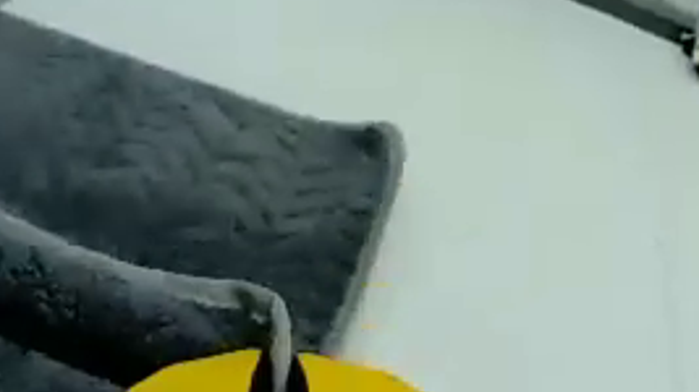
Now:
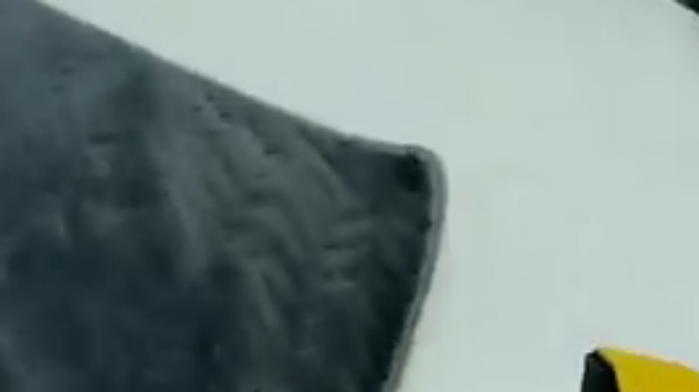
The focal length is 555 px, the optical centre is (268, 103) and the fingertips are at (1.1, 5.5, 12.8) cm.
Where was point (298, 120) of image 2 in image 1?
[265, 106]
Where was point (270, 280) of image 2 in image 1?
[238, 216]
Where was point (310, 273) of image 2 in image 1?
[275, 211]
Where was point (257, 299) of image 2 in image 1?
[222, 232]
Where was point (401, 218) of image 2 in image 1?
[361, 174]
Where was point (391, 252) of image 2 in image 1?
[353, 198]
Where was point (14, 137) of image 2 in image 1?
[2, 112]
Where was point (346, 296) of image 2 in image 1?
[311, 229]
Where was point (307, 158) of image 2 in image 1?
[273, 130]
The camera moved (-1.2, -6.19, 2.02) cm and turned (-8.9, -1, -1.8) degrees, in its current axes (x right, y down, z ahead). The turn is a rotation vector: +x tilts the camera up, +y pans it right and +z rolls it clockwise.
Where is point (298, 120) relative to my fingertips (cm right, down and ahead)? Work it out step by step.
Same point in image 1: (265, 106)
Lens distortion: small
With the camera's turn undone = (265, 106) rotated by (8.9, 1, 1.8) degrees = (276, 19)
Parallax in y = 19 - 120 = -101 px
Pixels from centre = 19 - 103 = -84 px
Depth = (focal length · move down - pixels from centre · move ahead) / parallax = (555 · (-6.19) - (-84) · 2.02) / (-101) = (-3435.45 - (-169.68)) / (-101) = -3265.77 / (-101) = 32.3 cm
Right of the camera = (x - centre x) · depth / focal length = (298 - 268) · 32.3 / 555 = 1.7 cm
Down from the camera = (y - centre y) · depth / focal length = (120 - 103) · 32.3 / 555 = 1.0 cm
Offset = (right, down, depth) - fingertips = (1.7, 1.0, 32.3) - (1.1, 5.5, 12.8) = (0.6, -4.5, 19.5) cm
Between the fingers? no
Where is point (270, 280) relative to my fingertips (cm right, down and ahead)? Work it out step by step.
Same point in image 1: (238, 216)
Lens distortion: small
With the camera's turn undone = (238, 216) rotated by (8.9, 1, 1.8) degrees = (246, 127)
Parallax in y = 127 - 280 = -153 px
Pixels from centre = 127 - 103 = 24 px
Depth = (focal length · move down - pixels from centre · move ahead) / parallax = (555 · (-6.19) - 24 · 2.02) / (-153) = (-3435.45 - 48.48) / (-153) = -3483.93 / (-153) = 22.8 cm
Right of the camera ≈ 0.1 cm
Down from the camera ≈ 7.6 cm
Offset = (right, down, depth) - fingertips = (0.1, 7.6, 22.8) - (1.1, 5.5, 12.8) = (-1.0, 2.1, 10.0) cm
Between the fingers? no
